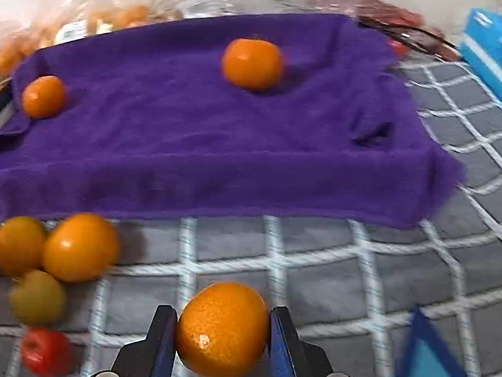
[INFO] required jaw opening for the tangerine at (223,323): 3 cm.
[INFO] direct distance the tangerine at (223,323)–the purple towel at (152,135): 16 cm.
